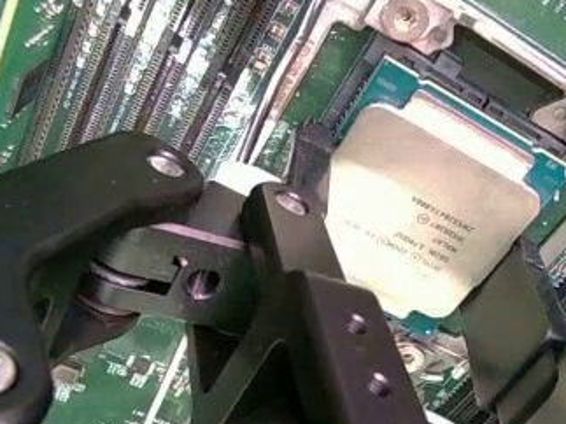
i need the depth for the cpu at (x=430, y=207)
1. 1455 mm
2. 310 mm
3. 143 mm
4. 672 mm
3.
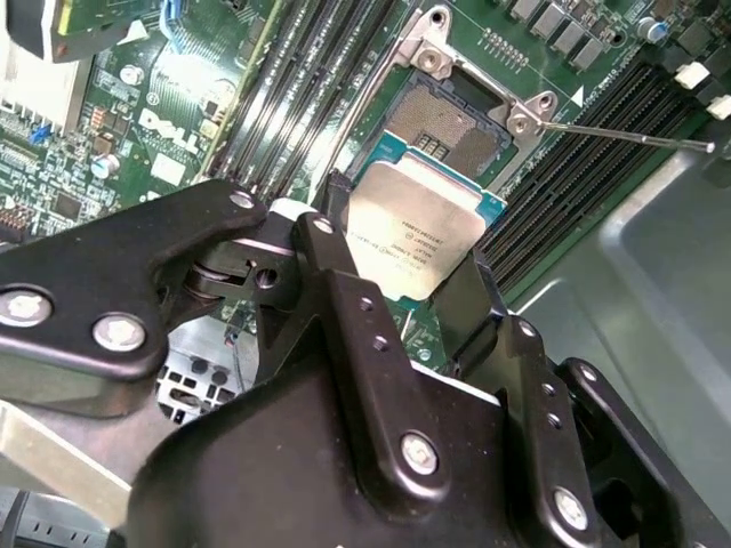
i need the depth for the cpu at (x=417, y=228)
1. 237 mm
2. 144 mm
2.
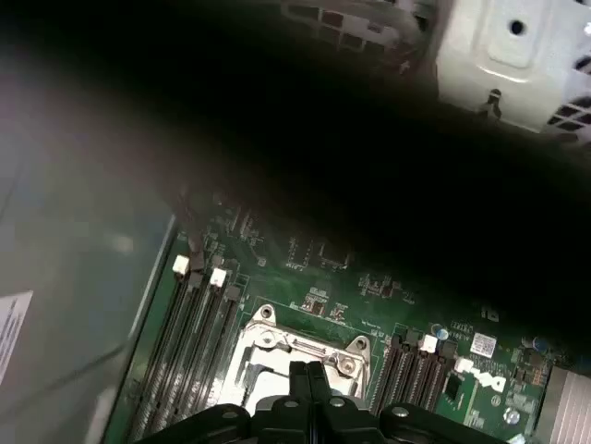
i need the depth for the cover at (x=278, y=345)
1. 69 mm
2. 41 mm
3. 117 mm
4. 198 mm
4.
